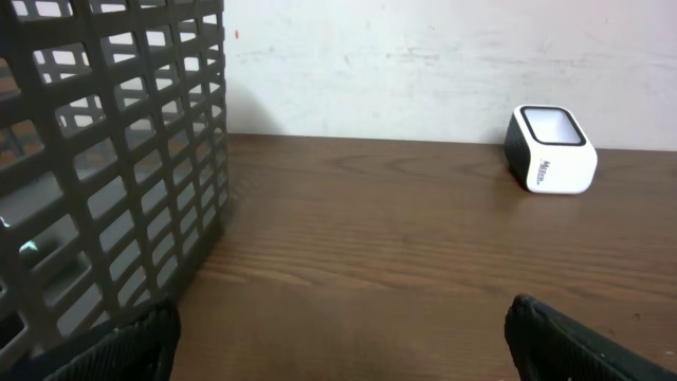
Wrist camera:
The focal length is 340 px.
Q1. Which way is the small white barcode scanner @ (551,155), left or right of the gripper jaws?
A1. right

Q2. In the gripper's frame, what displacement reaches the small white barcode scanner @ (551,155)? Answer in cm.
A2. right: 26.9; down: 7.8; forward: 34.2

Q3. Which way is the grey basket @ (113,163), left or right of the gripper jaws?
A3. left

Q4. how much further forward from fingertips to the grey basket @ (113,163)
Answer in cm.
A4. 10.1

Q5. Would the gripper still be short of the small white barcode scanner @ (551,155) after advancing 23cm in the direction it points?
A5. yes

